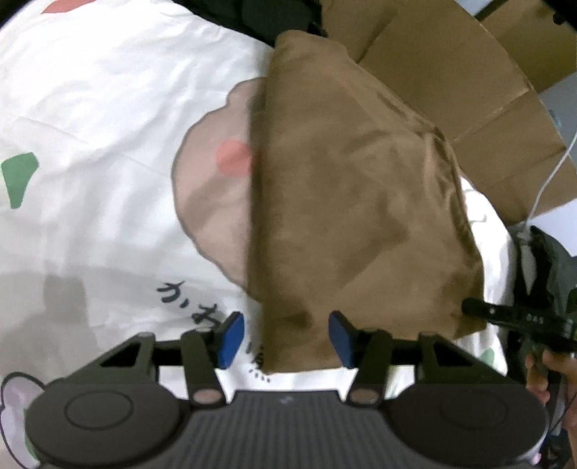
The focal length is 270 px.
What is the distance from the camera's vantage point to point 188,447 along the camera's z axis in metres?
0.039

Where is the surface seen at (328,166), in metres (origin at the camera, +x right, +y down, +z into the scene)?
(0.037, -0.075, 0.219)

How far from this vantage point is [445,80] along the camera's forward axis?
0.296m

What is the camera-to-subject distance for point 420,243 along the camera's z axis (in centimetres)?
23.5

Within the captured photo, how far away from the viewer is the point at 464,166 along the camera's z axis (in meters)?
0.398

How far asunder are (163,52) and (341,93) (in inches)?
7.96

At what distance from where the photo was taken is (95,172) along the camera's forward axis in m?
0.150

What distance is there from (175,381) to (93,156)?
171 mm

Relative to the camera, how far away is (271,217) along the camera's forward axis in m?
0.187

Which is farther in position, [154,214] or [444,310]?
[444,310]

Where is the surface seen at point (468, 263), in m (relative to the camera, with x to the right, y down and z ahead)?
(0.214, 0.013, 0.258)

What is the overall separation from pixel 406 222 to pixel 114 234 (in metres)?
0.247

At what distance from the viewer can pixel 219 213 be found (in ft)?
0.588

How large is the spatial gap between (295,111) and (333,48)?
0.445ft

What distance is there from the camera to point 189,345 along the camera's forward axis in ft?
0.280

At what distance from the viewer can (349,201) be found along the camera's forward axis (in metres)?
0.218

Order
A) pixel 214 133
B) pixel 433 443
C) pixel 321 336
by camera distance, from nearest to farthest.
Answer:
pixel 433 443 < pixel 321 336 < pixel 214 133

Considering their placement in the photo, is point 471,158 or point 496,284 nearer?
point 496,284

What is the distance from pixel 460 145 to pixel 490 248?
7.51 inches

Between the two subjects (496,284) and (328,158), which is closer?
(328,158)

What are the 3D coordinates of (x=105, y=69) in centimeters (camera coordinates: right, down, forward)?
(-17.5, -17.7, 16.3)

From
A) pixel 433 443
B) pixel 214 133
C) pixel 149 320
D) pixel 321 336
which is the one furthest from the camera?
pixel 214 133

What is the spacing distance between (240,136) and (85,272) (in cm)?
15.6
